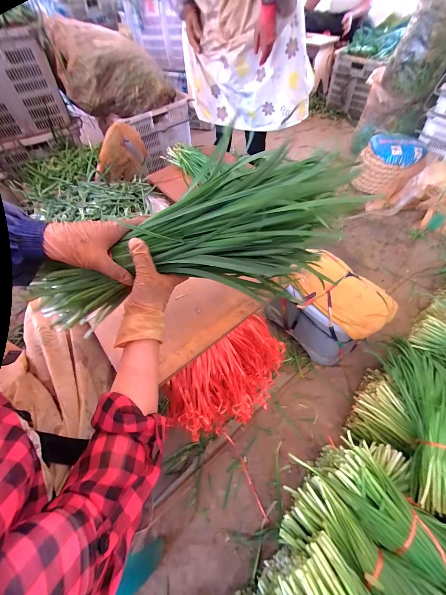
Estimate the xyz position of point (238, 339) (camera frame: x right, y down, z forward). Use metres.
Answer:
(0.032, 0.088, 0.499)

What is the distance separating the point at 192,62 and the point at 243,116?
12.37 inches

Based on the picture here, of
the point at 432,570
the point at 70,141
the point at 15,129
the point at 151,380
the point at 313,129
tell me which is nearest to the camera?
the point at 151,380

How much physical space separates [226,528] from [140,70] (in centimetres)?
168.1

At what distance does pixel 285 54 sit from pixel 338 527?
1.42 metres

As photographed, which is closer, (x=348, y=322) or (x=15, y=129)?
(x=348, y=322)

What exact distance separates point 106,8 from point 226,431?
2.08m

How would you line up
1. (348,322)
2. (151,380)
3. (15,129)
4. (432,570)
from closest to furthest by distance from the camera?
(151,380)
(432,570)
(348,322)
(15,129)

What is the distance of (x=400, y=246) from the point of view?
1.10m

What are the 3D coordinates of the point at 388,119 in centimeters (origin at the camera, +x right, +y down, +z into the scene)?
(89.5, -96.3, 128.0)

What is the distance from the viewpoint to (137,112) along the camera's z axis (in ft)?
3.69

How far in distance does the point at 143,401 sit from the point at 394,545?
510 millimetres

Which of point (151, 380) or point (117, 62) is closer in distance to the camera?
point (151, 380)

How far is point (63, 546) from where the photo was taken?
164 millimetres

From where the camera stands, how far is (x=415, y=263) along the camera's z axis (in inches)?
40.76

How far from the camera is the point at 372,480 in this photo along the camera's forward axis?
425mm

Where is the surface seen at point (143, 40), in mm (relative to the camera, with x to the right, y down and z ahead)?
(-450, -1463, 1343)

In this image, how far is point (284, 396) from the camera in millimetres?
759

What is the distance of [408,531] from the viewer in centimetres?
40.1

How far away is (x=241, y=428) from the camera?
2.324ft

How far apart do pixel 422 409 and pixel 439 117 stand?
51.17 inches

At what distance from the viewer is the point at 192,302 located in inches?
19.75

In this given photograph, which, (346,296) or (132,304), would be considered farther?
(346,296)
